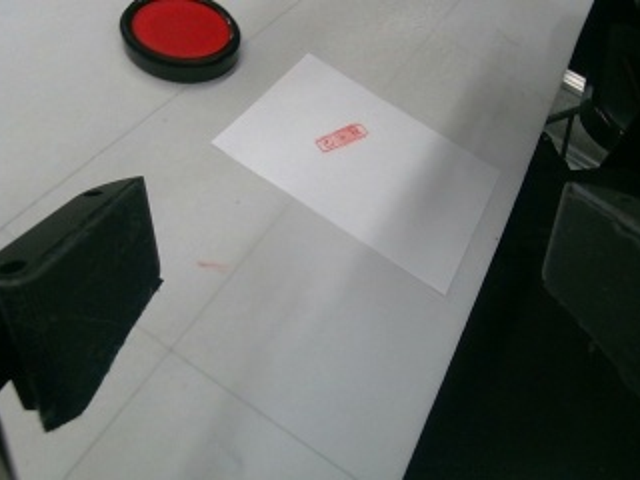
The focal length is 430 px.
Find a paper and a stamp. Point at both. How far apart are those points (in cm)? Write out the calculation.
Paper: pixel (397, 185), depth: about 25.0 cm
Stamp: pixel (353, 133), depth: about 26.2 cm
Gap in the image plane: about 4.1 cm
Depth gap = 26.2 - 25.0 = 1.2 cm
Straight-line distance = sqrt(gap in the image plane^2 + depth gap^2) = sqrt(4.1^2 + 1.2^2) = 4.3 cm
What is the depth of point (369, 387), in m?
0.190
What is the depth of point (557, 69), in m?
0.351
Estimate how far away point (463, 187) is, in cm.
26.2
